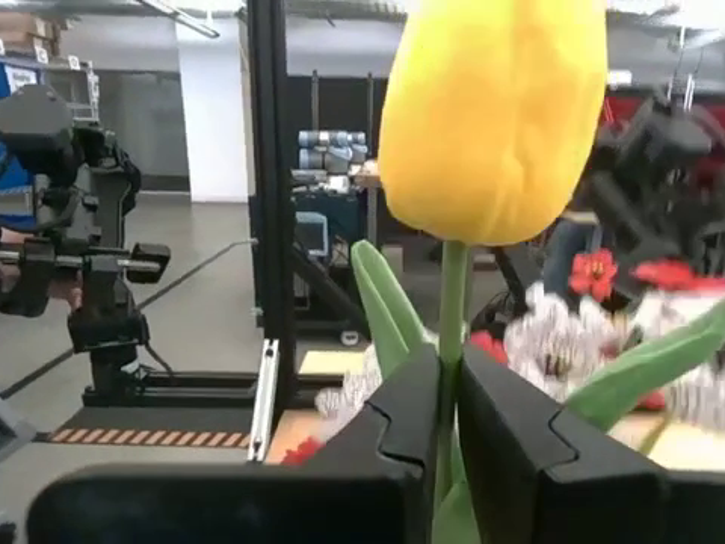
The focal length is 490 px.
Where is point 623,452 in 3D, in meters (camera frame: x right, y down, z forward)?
(0.033, 0.023, 0.058)

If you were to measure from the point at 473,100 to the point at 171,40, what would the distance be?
562.1 cm

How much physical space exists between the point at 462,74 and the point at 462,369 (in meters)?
0.053

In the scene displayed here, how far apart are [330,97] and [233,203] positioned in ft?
5.531

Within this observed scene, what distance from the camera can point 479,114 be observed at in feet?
0.271

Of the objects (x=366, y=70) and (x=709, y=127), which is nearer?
(x=709, y=127)

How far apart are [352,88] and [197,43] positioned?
1.753 metres

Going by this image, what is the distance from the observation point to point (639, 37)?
14.535ft

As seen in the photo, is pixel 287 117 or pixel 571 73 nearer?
pixel 571 73

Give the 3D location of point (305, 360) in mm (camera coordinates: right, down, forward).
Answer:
(-93, 149, 829)

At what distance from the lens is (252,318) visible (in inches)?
126.77

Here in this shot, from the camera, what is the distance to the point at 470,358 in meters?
0.092

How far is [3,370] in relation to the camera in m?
2.583

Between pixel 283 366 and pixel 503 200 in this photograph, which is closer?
pixel 503 200

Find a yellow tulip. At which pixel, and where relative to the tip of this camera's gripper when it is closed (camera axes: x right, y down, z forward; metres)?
(493,112), offset (0.003, -0.046, -0.026)

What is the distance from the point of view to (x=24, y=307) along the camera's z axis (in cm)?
51.8

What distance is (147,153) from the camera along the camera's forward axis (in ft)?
17.041

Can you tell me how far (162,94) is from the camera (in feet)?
16.656
